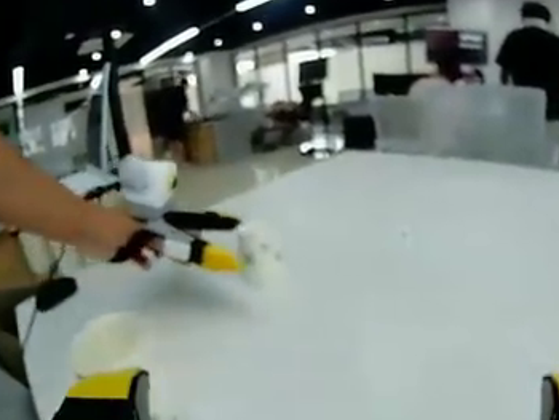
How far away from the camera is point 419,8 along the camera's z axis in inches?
180.55

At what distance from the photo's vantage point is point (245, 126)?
18.265 feet

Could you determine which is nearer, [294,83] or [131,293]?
[131,293]

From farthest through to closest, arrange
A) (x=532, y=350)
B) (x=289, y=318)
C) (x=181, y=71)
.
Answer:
1. (x=181, y=71)
2. (x=289, y=318)
3. (x=532, y=350)

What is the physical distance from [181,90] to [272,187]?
5.30 metres

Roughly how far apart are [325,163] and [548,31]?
196.0 cm

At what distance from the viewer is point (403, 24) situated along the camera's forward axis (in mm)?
4838

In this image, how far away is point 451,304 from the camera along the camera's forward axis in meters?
0.35

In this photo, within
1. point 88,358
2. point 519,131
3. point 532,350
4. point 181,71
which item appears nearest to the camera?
point 88,358

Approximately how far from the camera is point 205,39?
5.41 m

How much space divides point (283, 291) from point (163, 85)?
5853 millimetres

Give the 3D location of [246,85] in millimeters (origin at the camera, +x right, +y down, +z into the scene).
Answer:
(-630, -2174, 5660)

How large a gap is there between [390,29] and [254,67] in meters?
2.45

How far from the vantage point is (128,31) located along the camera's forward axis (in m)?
4.67

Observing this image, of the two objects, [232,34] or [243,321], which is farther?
[232,34]

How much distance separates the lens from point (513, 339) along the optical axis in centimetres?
27.1

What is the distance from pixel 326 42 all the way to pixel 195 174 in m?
3.17

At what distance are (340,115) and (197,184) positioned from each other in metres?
2.51

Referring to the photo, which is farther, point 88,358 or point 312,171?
point 312,171

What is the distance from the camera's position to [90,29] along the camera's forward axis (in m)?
4.09

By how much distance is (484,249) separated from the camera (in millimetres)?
451

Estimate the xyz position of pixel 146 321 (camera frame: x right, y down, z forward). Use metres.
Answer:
(-0.192, 0.150, 0.430)

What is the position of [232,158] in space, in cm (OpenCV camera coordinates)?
(-78.4, -83.4, 549.1)
